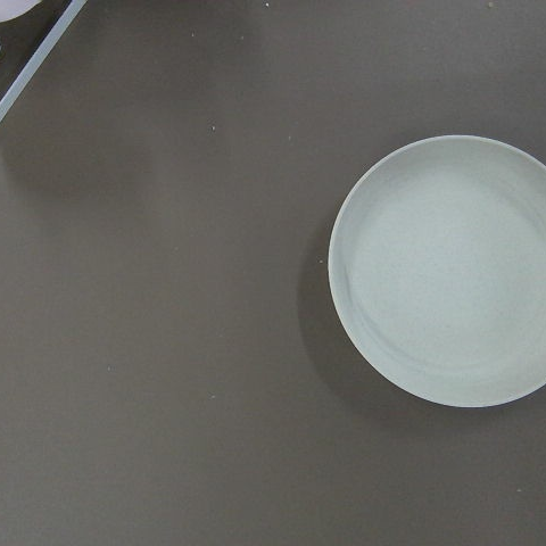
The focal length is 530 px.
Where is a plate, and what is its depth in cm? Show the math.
Pixel: (458, 247)
Opposite edges: (458, 135), (458, 405)
Span in the image = 405 - 135 = 270 px
Physical span ~ 19.7 cm
Depth = focal length * physical span / span in the image = 530 * 19.7 / 270 = 38.7 cm
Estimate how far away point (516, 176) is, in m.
0.401
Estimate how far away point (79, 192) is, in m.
0.410
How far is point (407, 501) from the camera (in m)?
0.393
